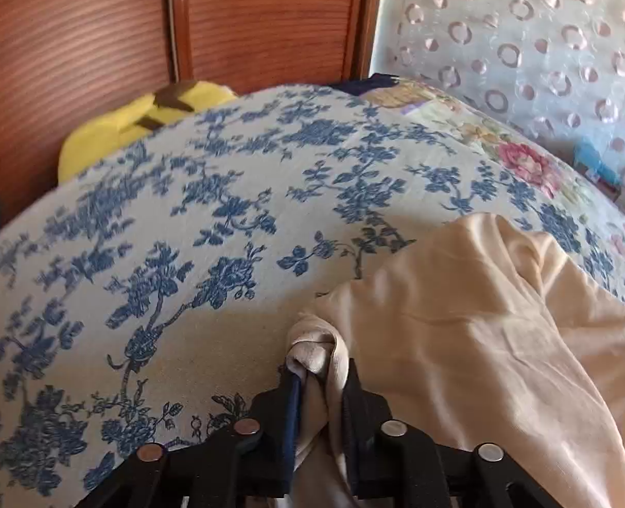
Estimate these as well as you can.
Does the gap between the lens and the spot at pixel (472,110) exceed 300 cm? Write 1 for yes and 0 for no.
0
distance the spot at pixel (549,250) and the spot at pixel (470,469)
15.5 cm
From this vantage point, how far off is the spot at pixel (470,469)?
5.5 cm
